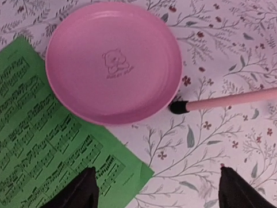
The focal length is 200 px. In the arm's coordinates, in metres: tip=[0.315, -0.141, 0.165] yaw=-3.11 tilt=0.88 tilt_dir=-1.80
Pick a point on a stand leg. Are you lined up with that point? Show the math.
Stand leg: at (251, 96)
Spot straight below the gripper: (121, 164)
Error right in the picture ≈ 0.135 m
Error up in the picture ≈ 0.076 m
Picture right, in the arm's axes = (cos(yaw), sin(yaw)) = (cos(-3.11), sin(-3.11)) = (-1.000, -0.032)
Picture up, in the arm's axes = (-sin(yaw), cos(yaw)) = (0.032, -1.000)
Move = error right × picture right + error up × picture up = 0.135 × (-1.000, -0.032) + 0.076 × (0.032, -1.000) = (-0.133, -0.080) m
Target = tip + move = (0.315, -0.141) + (-0.133, -0.080) = (0.182, -0.221) m
Length of the move = √((-0.133)² + (-0.080)²) = 0.155 m
Lined up (within 0.02 m)? 0.155 ≥ 0.02, so no
